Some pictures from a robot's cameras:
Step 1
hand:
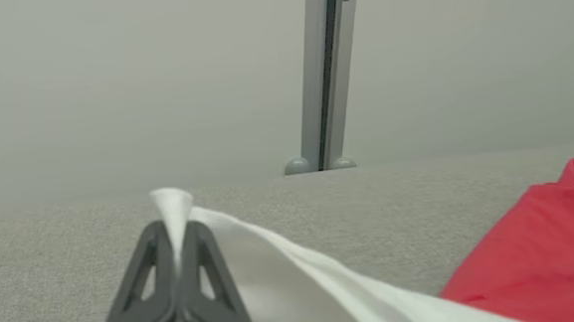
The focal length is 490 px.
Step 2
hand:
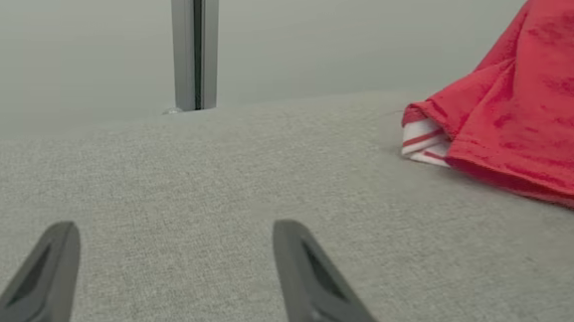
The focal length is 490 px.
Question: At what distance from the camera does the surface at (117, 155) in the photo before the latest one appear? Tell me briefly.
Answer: 27.5 in, roughly.

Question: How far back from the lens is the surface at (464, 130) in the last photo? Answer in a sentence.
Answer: The depth is 12.6 in.

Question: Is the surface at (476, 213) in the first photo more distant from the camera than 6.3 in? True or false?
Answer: true

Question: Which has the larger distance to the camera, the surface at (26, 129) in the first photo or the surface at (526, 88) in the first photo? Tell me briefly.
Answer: The surface at (526, 88) in the first photo.

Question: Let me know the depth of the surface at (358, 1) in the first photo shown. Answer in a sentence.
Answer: The depth is 27.1 in.

